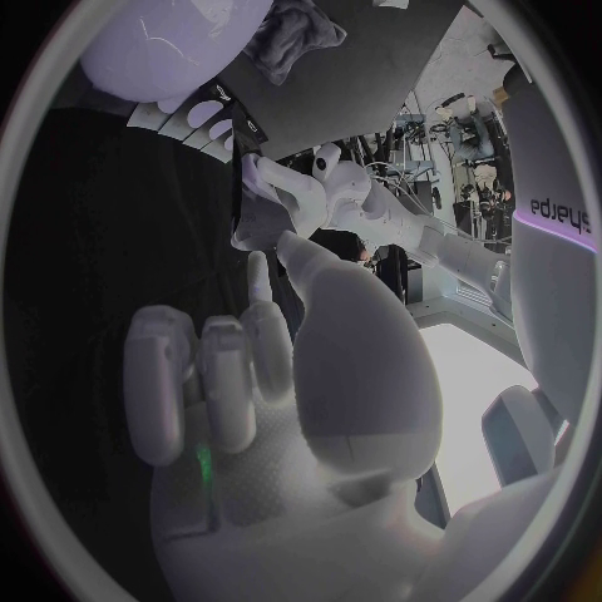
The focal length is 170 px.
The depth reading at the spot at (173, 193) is 59.6 cm.
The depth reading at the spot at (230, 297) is 102.5 cm.
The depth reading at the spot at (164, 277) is 56.3 cm.
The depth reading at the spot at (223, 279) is 97.3 cm.
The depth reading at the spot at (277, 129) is 42.2 cm.
